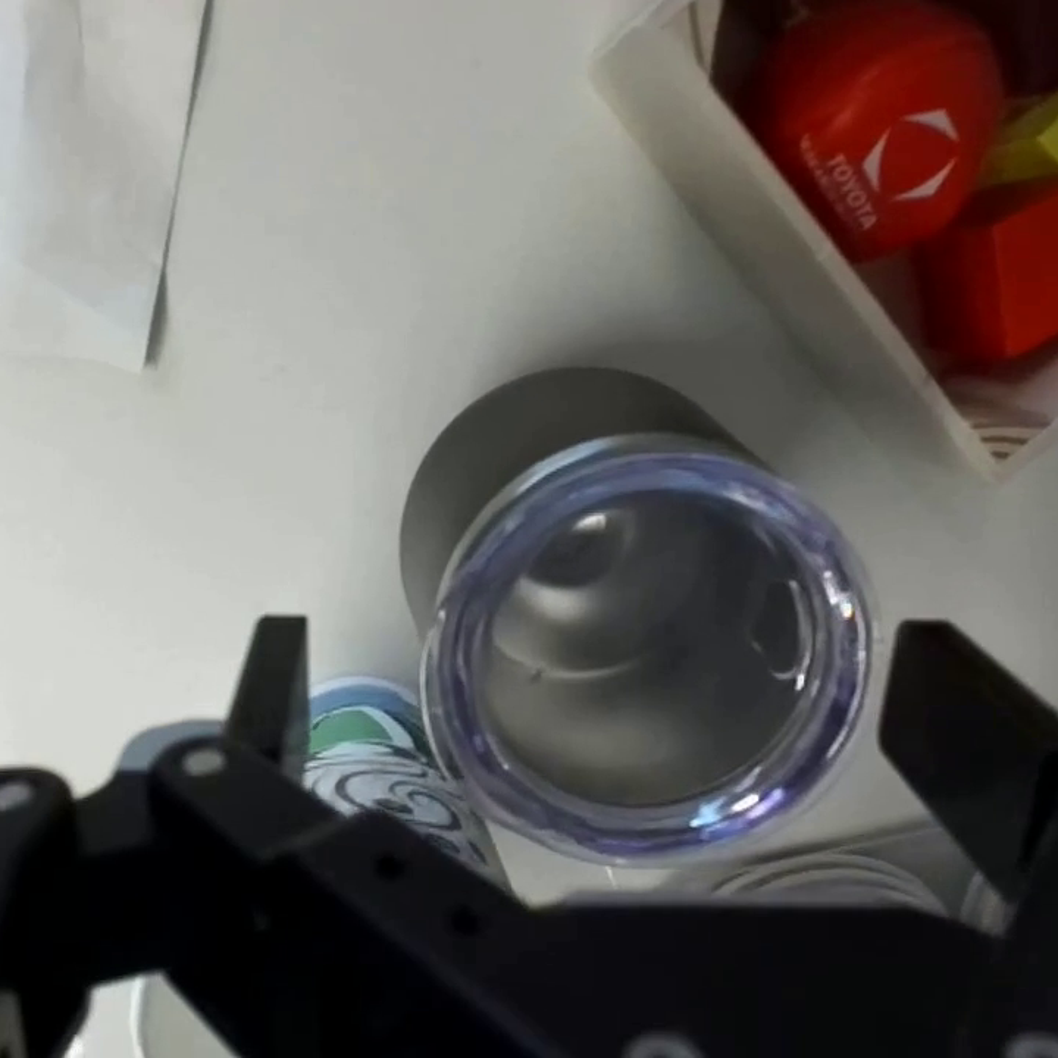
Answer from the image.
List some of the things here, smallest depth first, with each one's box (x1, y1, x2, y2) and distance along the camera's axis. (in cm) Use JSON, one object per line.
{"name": "red Toyota ball", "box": [744, 0, 1004, 260], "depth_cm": 23.3}
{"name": "gray cup with clear lid", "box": [401, 369, 873, 863], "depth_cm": 26.1}
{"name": "white patterned can", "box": [303, 677, 505, 886], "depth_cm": 29.2}

